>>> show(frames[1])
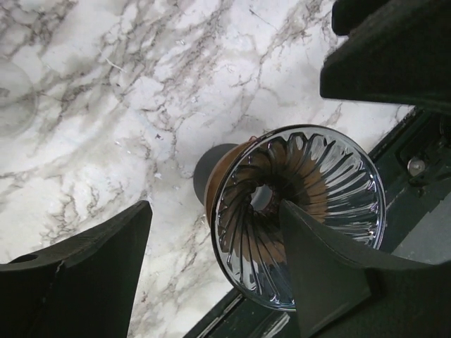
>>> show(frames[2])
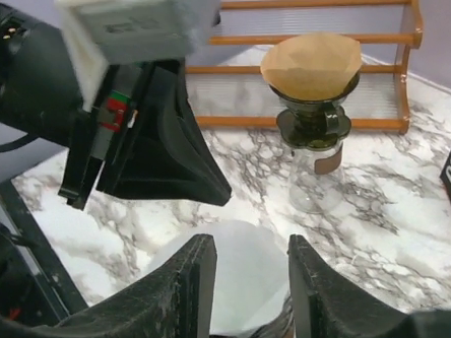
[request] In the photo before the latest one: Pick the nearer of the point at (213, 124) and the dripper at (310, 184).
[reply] The dripper at (310, 184) is closer.
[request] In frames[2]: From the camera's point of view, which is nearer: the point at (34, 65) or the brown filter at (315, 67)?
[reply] It's the point at (34, 65).
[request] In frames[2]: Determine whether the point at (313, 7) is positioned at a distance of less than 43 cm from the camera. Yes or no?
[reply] no
